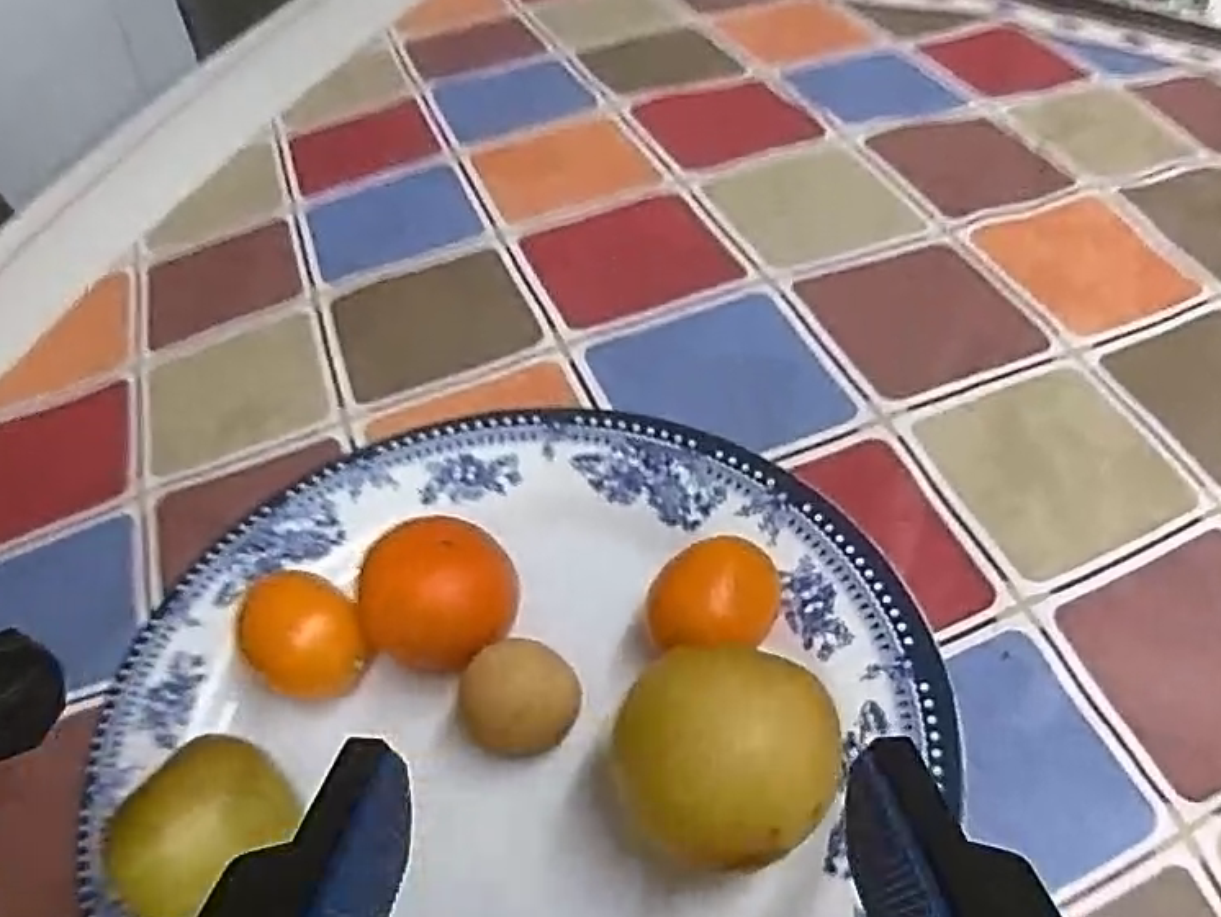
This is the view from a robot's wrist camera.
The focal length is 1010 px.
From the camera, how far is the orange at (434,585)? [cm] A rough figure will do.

24

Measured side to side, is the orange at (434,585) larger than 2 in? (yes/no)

no

